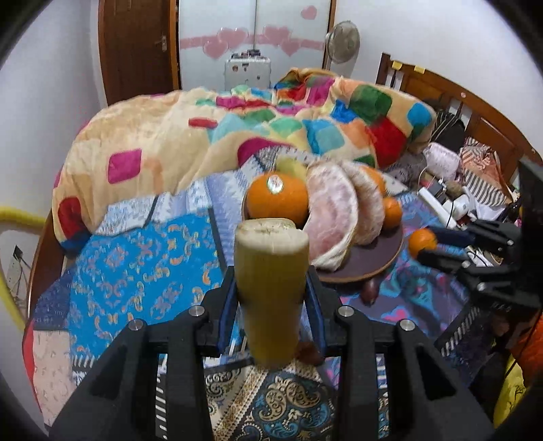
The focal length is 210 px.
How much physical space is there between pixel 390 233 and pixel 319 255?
4.20 inches

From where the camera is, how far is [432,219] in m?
0.254

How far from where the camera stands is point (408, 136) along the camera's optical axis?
50.3cm

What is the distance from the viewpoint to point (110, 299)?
158mm

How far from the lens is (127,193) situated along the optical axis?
0.356m

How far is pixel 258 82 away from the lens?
135.9cm

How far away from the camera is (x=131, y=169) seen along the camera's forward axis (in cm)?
36.7

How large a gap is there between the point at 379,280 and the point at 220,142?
36.8 centimetres

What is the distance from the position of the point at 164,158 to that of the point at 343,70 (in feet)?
6.342

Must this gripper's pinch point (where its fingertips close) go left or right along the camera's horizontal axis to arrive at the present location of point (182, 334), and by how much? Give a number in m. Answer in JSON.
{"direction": "left", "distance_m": 0.032}

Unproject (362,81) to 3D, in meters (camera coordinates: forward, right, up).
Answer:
(1.425, 0.796, 1.215)

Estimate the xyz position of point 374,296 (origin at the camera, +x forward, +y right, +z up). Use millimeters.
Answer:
(167, 94, -72)

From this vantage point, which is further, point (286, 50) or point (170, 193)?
point (286, 50)

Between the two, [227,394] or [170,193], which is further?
[170,193]

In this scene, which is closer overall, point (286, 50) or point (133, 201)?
point (133, 201)

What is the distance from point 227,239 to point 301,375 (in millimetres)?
157

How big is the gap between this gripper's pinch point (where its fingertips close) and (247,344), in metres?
0.074

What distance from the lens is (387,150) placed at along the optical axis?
53.3 centimetres

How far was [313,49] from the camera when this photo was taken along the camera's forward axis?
1539 mm

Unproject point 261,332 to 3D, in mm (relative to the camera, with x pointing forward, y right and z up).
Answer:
(103, -6, -63)

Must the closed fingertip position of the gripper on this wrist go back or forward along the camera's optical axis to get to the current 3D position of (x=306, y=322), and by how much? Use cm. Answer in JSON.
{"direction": "forward", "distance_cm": 3.2}

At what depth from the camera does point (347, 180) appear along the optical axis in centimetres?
19.9

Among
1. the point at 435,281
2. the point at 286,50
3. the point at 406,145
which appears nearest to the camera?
the point at 435,281

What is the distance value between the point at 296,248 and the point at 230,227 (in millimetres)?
162

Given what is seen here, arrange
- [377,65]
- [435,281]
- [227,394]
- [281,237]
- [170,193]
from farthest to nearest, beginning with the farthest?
[377,65], [170,193], [435,281], [227,394], [281,237]

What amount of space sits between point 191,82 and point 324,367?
2.030m

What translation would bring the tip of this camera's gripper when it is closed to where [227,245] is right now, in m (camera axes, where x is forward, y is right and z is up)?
(0.089, -0.048, 0.006)
